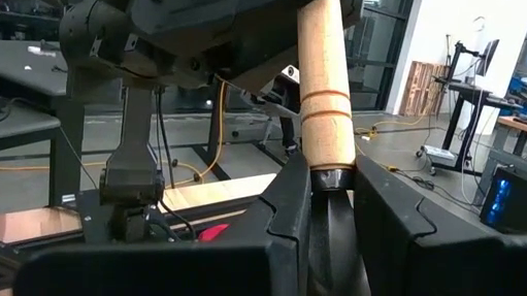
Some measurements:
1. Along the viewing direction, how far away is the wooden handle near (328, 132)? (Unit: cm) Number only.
10.1
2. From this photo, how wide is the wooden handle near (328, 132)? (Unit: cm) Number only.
1.5
